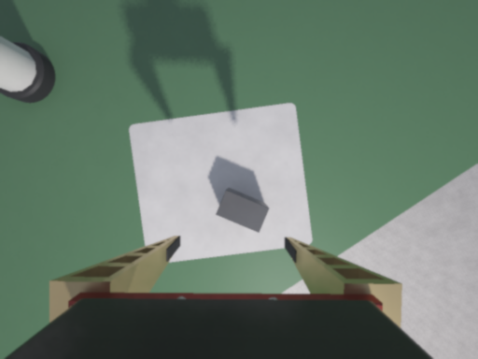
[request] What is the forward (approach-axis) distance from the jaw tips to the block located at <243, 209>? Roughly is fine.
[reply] about 9 centimeters
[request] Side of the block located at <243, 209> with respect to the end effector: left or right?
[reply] right
